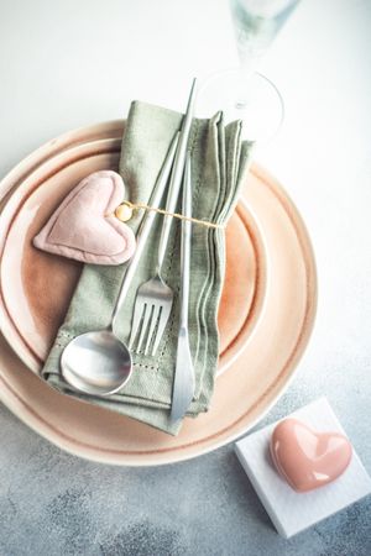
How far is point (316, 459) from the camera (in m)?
0.54
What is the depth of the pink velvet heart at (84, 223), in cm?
51.3
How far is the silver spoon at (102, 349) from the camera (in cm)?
49.5
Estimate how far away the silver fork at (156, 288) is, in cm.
51.4
